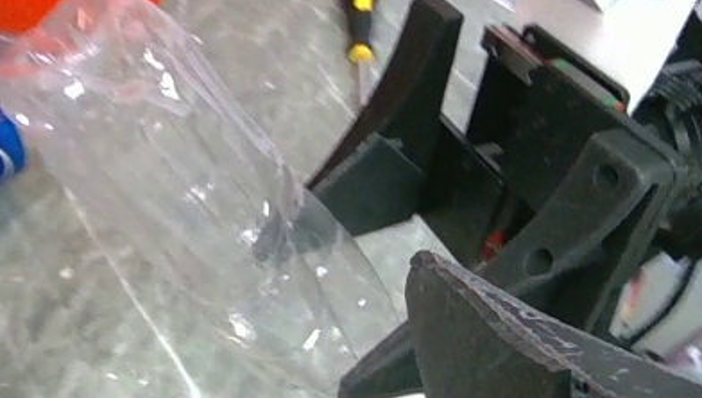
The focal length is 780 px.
Say the depth of the surface at (650, 386). Measure in cm.
9.0

Relative to the camera, is the surface at (102, 248) nearer than the surface at (385, 372)? True or false?
False

how far away is the surface at (527, 144) from the camera in this shot
Measure in cm.
28.3

Need depth of the surface at (120, 128) from the camera. Measure in cm.
20.0

